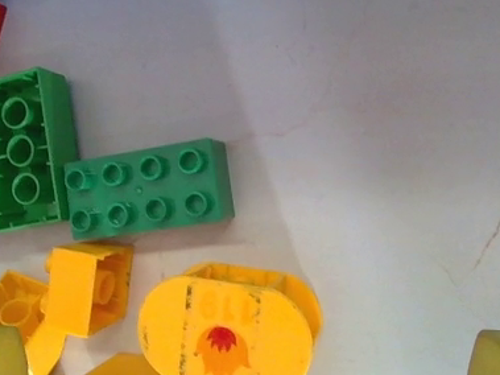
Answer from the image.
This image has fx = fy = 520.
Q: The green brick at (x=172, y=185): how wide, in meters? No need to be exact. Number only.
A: 0.03
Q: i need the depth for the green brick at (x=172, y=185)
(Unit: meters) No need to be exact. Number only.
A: 0.20
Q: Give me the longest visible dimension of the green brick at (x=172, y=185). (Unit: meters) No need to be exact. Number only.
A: 0.06
